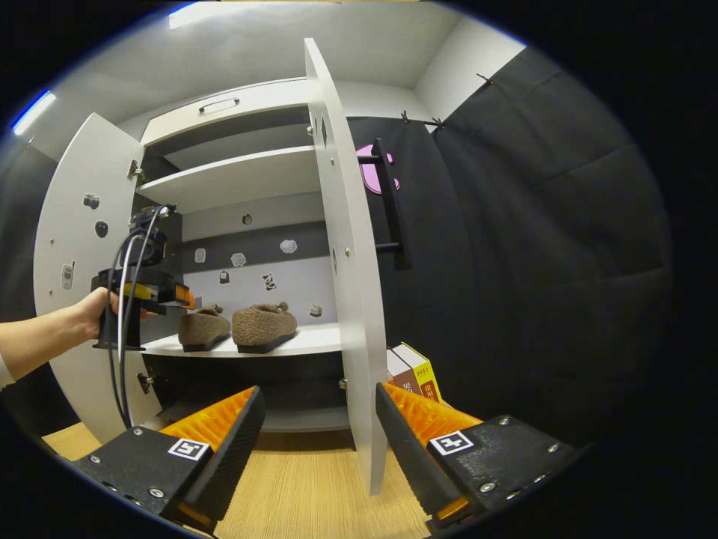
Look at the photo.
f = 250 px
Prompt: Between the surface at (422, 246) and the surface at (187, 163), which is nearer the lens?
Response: the surface at (187, 163)

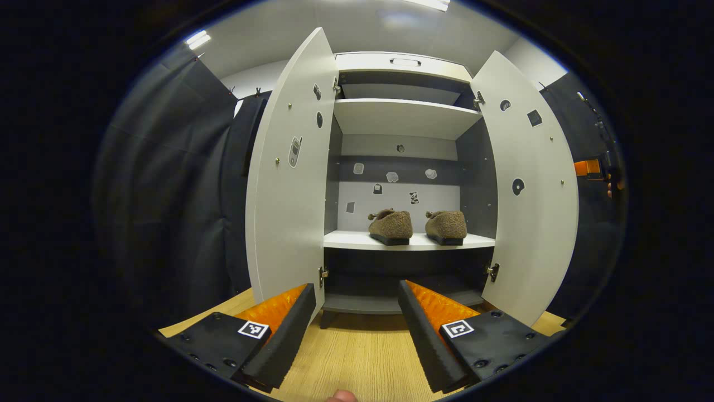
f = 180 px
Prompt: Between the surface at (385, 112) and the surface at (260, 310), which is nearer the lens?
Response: the surface at (260, 310)

